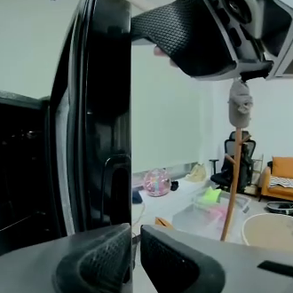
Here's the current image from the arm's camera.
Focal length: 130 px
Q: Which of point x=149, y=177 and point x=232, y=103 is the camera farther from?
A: Point x=149, y=177.
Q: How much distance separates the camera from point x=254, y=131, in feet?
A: 7.7 feet.
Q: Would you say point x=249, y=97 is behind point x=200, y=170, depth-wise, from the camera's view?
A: No.
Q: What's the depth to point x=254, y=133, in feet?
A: 7.7 feet.
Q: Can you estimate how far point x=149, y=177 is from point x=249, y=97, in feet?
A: 3.3 feet.
